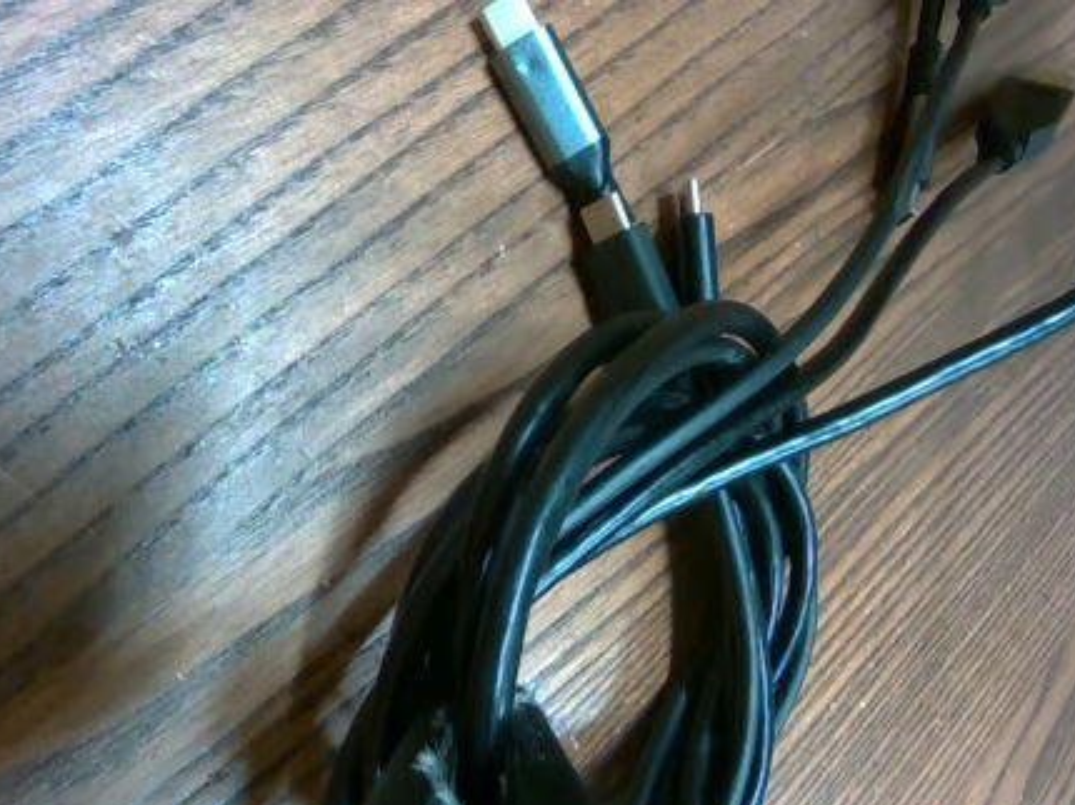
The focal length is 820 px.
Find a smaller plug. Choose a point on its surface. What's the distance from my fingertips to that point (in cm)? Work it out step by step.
Where the fingertips would meet: at (486, 739), depth ≈ 9.5 cm
Smaller plug: at (1028, 101), depth ≈ 19.8 cm
Forward = object depth − fingertip depth = 19.8 − 9.5 = 10.3 cm
Right of the fingertips ≈ 13.2 cm
Down from the fingertips ≈ -12.0 cm
Total distance = √(forward² + right² + down²) = √(10.3² + 13.2² + (-12.0)²) = 20.6 cm
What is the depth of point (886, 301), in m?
0.182
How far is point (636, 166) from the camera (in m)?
0.153
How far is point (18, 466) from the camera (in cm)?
10.5
